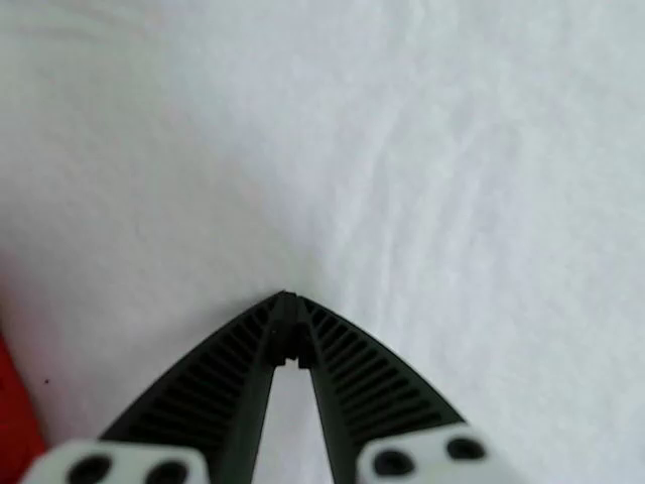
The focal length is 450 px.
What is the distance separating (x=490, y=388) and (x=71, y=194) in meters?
0.157

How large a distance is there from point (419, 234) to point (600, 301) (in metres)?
0.071

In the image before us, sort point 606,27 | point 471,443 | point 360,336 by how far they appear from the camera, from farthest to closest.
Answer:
point 606,27 > point 360,336 > point 471,443

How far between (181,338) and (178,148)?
0.202ft

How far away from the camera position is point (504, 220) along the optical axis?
0.517 feet

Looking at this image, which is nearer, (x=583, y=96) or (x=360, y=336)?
(x=360, y=336)

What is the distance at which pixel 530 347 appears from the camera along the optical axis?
16.4 cm

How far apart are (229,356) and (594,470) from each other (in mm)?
154

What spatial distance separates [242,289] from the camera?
0.487ft

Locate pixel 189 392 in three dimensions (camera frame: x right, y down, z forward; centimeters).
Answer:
(-2.7, 3.0, 9.2)

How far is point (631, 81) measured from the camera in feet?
0.504

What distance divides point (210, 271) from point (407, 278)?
0.066 m

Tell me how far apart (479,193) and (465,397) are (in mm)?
75

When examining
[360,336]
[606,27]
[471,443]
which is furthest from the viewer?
[606,27]

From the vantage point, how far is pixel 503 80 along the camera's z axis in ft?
0.496

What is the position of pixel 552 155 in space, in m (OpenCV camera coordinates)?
(0.078, -0.030, 0.155)

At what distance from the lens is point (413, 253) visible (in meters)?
0.154

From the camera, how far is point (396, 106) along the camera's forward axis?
5.84 inches

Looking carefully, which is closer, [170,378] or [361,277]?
[170,378]

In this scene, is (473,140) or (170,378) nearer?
(170,378)

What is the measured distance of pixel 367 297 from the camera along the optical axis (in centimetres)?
15.3

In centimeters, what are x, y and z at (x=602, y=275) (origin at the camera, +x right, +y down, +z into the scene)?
(9.9, 1.2, 16.1)

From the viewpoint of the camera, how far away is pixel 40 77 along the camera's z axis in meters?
0.138
